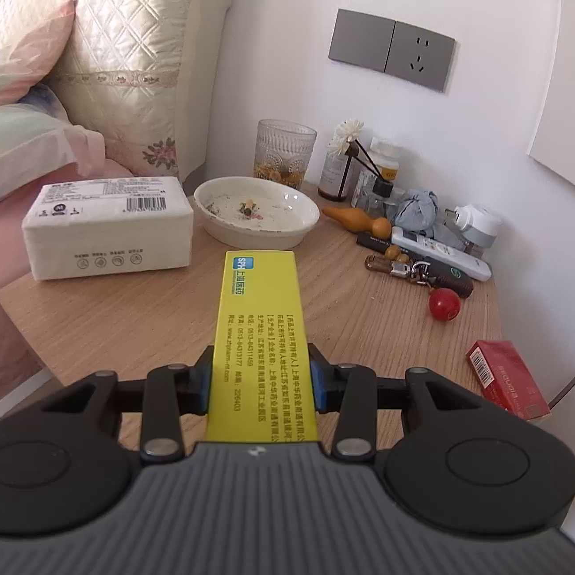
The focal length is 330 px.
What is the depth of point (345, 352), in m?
0.225
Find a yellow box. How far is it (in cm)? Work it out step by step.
Location: (262, 354)
Endpoints: (214, 346), (308, 346)
Size in pixels = 308 - 214 = 94 px
True size ≈ 3.5 cm
Depth = focal length × true size / size in pixels = 330 × 3.5 / 94 = 12.3 cm
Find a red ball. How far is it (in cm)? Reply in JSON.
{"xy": [444, 304], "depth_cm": 25.9}
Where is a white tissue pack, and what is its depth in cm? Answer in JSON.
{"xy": [107, 228], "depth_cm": 22.0}
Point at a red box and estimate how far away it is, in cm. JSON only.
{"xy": [510, 381], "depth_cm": 18.8}
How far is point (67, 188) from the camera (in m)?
0.236
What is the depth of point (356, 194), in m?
0.431
